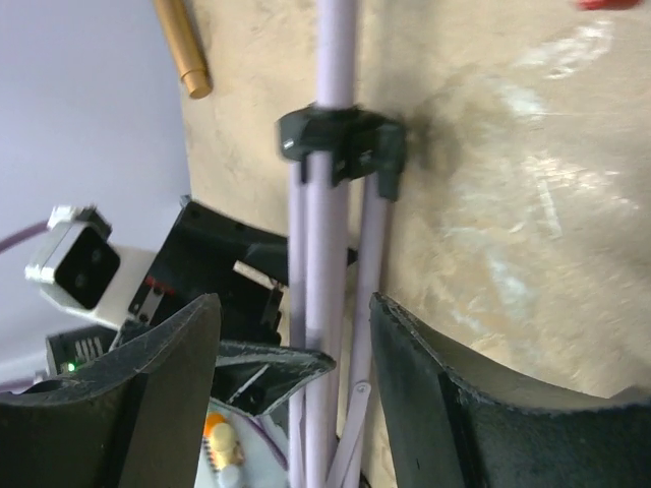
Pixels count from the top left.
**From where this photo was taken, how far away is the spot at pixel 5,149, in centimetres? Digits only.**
59.4

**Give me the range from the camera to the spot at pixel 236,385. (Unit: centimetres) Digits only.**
25.6

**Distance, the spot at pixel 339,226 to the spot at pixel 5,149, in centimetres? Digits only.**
61.1

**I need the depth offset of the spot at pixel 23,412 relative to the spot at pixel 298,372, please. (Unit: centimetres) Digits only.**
-19.5

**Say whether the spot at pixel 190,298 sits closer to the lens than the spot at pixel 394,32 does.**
no

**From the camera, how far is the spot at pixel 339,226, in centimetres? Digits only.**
21.4

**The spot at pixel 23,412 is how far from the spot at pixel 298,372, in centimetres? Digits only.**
20.2

